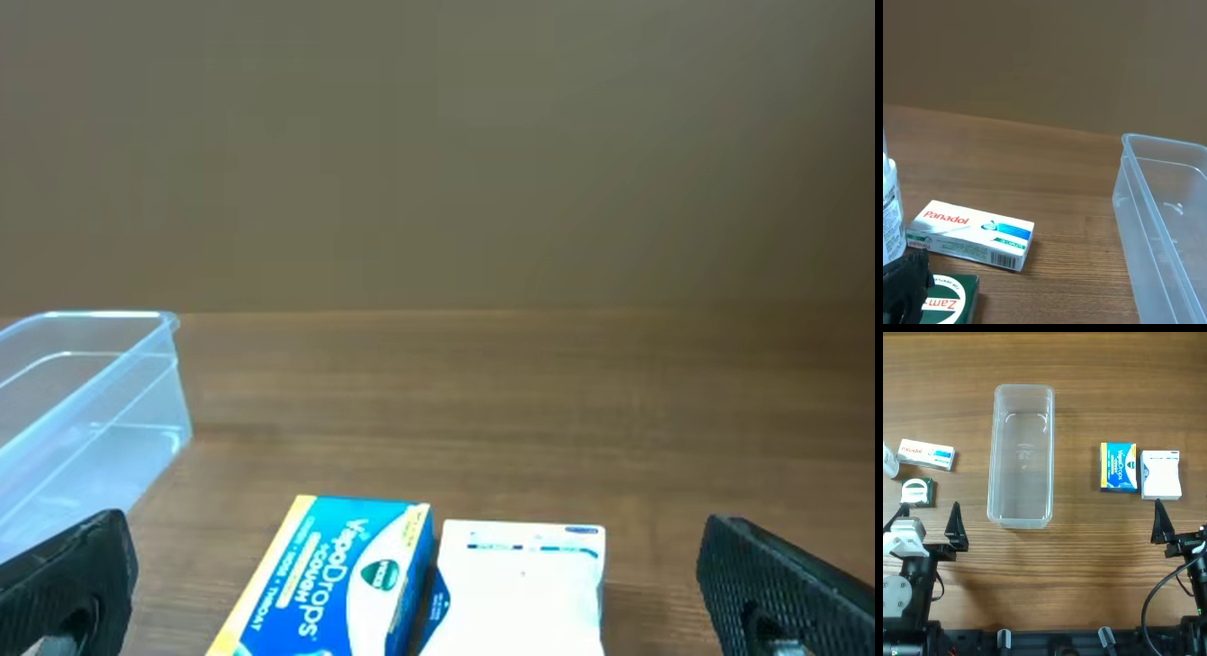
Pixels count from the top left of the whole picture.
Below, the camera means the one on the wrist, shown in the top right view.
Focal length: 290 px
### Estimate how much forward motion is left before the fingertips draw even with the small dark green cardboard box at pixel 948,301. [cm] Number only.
8.4

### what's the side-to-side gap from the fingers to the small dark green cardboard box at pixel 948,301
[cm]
left by 9.5

